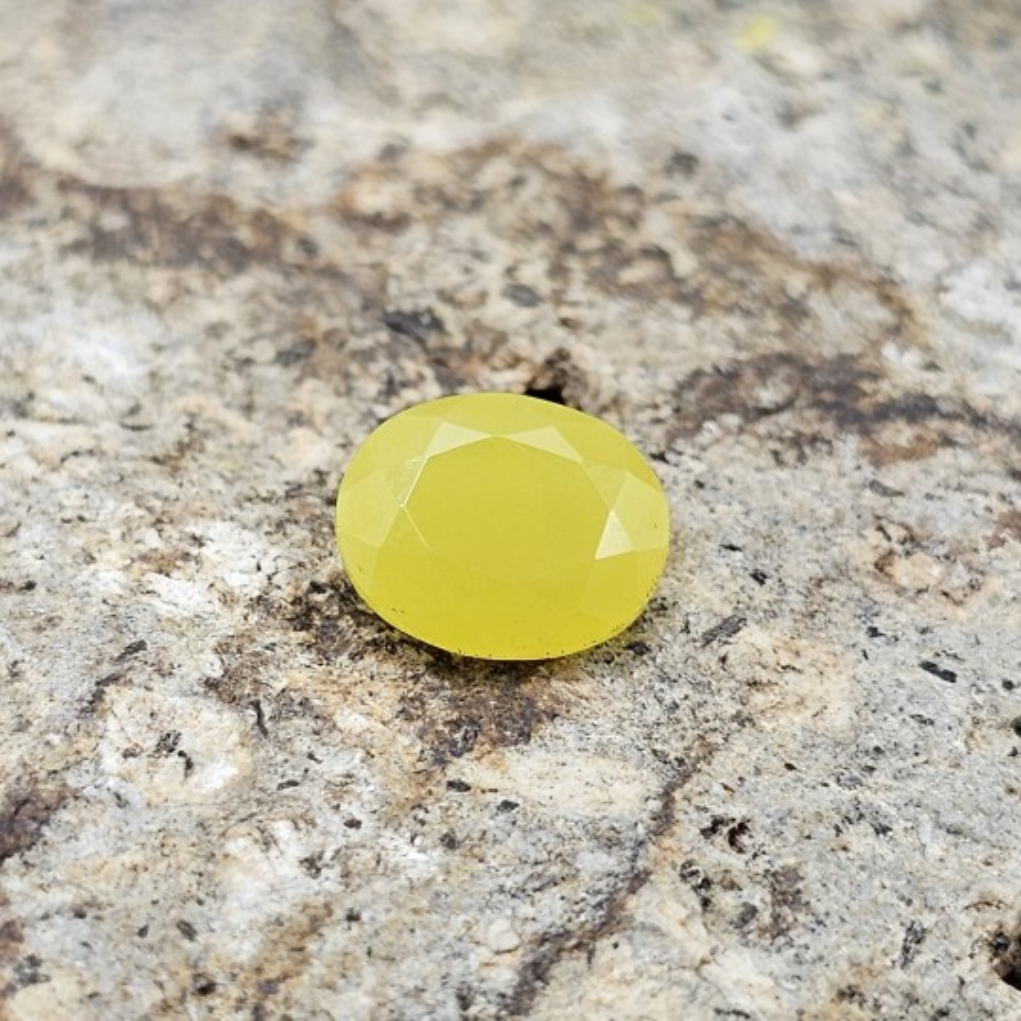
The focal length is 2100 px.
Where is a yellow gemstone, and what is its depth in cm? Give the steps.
Position in the image: (503, 526)
Opposite edges: (337, 503), (666, 549)
Apparent size = √((666 − 337)² + (549 − 503)²) = 332 px
Real size ≈ 1.2 cm
Distance = focal length × real size ÷ apparent size = 2100 × 1.2 ÷ 332 = 7.6 cm
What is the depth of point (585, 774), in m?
0.074
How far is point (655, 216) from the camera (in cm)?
9.4
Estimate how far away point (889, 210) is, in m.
0.094
